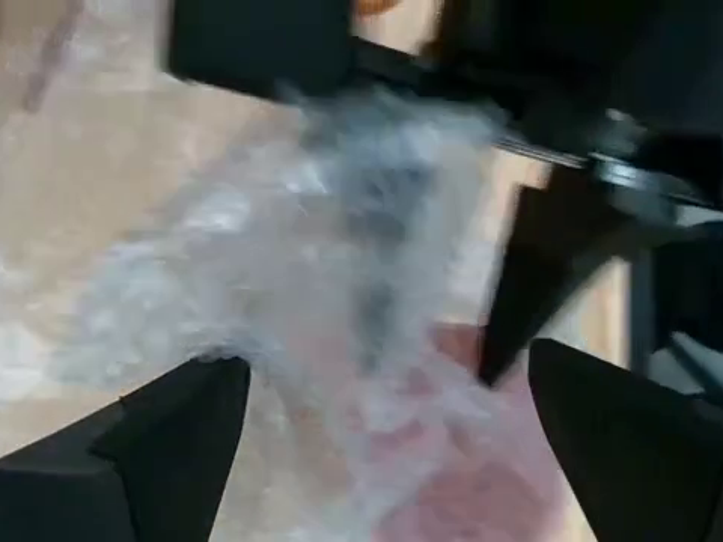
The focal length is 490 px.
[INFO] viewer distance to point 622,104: 10 centimetres.
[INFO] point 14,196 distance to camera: 24 centimetres.
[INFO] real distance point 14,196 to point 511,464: 30 centimetres.
